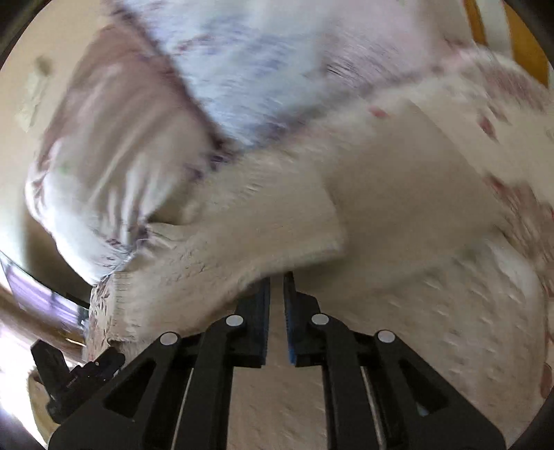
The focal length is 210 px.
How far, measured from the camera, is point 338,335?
0.07m

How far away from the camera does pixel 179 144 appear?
0.25m

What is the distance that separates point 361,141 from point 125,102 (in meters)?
0.30

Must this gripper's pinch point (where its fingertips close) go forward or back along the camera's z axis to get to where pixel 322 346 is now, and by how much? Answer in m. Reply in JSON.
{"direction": "back", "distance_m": 0.064}

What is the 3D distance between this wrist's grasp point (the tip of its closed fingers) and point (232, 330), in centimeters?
6.1

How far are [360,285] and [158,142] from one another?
0.948 feet

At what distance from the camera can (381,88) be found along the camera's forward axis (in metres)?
0.22

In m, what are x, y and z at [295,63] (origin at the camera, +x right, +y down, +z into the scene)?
(0.022, -0.185, 0.192)

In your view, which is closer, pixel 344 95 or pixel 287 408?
pixel 287 408

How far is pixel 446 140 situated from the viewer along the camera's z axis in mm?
146

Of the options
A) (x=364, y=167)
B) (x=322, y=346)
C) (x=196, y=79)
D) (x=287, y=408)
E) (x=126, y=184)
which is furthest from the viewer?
(x=126, y=184)

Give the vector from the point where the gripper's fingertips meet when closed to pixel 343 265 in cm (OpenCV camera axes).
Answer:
(4.7, -0.8, 1.7)

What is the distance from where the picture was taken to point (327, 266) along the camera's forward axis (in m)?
0.15

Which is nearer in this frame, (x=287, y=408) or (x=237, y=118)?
(x=287, y=408)

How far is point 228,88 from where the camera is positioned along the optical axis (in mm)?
216

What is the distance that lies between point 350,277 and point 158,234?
0.907ft

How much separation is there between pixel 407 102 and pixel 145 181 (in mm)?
361

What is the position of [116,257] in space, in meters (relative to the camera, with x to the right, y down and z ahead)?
(-0.307, 0.061, 0.320)

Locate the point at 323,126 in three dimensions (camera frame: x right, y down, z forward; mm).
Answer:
(60, -128, 249)

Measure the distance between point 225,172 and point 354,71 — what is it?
0.22 m

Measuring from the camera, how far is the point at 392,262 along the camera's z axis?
0.13m

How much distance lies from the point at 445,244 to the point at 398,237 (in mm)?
36

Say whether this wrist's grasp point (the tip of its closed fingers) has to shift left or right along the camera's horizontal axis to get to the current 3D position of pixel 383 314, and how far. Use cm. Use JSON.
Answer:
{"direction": "right", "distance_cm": 6.7}

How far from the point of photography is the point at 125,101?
0.647 ft

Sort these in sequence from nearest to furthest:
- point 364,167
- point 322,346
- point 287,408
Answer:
point 322,346, point 287,408, point 364,167

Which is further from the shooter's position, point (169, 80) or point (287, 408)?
point (169, 80)

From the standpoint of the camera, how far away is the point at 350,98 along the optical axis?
23.9cm
